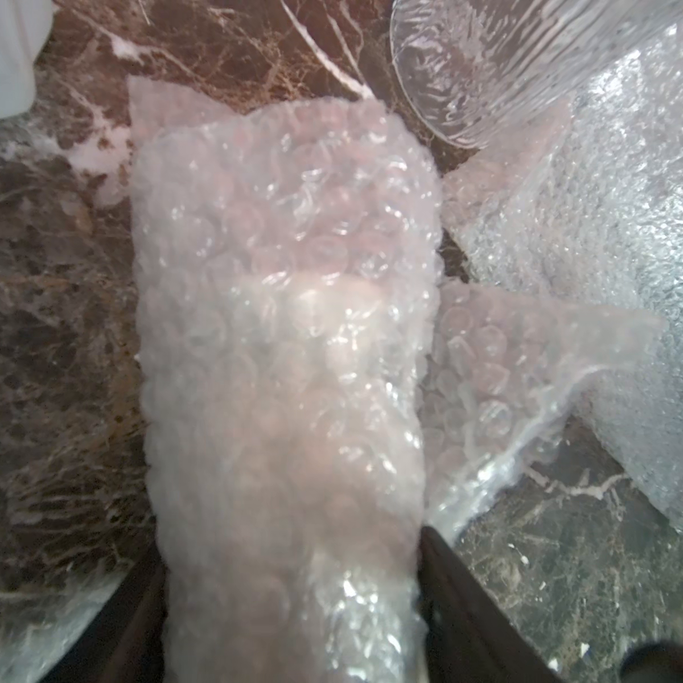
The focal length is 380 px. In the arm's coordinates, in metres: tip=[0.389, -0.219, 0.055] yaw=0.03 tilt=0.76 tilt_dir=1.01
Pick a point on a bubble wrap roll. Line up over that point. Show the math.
Bubble wrap roll: pixel (676, 212)
Spot straight below the gripper: (297, 548)
Error right in the picture ~ 0.276 m
Error up in the picture ~ 0.139 m
Picture right, in the arm's axes = (cos(yaw), sin(yaw)) = (cos(0.03), sin(0.03)) = (1.000, 0.030)
Picture up, in the arm's axes = (-sin(yaw), cos(yaw)) = (-0.030, 1.000)
Move = error right * picture right + error up * picture up = 0.276 * (1.000, 0.030) + 0.139 * (-0.030, 1.000) = (0.272, 0.147) m
Goal = tip + move = (0.389, -0.219) + (0.272, 0.147) = (0.661, -0.072) m
Distance to move = sqrt(0.272**2 + 0.147**2) = 0.309 m
Lined up before the move (within 0.02 m)? 0.309 >= 0.02, so no
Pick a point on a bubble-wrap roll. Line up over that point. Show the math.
Bubble-wrap roll: pixel (285, 202)
Spot straight below the gripper: (297, 548)
Error right in the picture ~ -0.015 m
Error up in the picture ~ 0.071 m
Picture right, in the arm's axes = (cos(yaw), sin(yaw)) = (cos(0.03), sin(0.03)) = (1.000, 0.030)
Picture up, in the arm's axes = (-sin(yaw), cos(yaw)) = (-0.030, 1.000)
Move = error right * picture right + error up * picture up = -0.015 * (1.000, 0.030) + 0.071 * (-0.030, 1.000) = (-0.017, 0.071) m
Goal = tip + move = (0.389, -0.219) + (-0.017, 0.071) = (0.372, -0.148) m
Distance to move = sqrt((-0.017)**2 + 0.071**2) = 0.073 m
Lined up before the move (within 0.02 m)? 0.073 >= 0.02, so no
